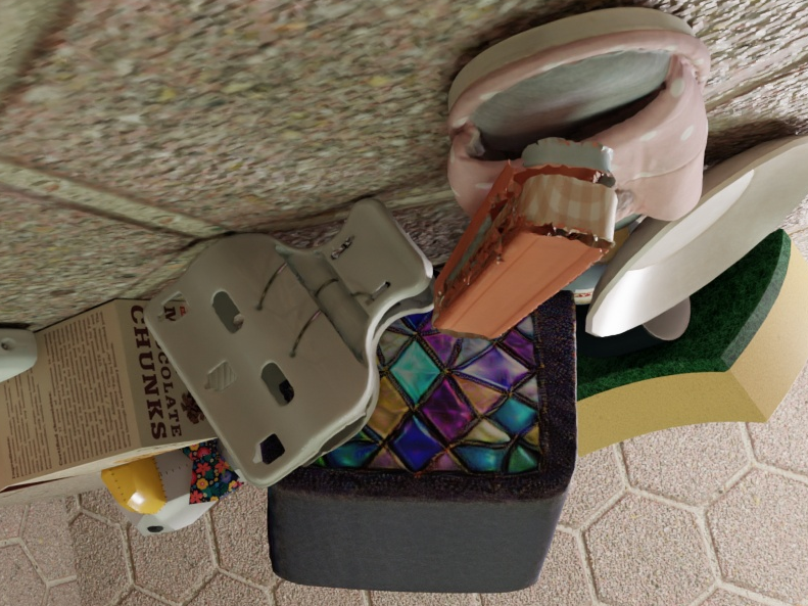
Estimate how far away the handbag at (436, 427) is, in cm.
60.7
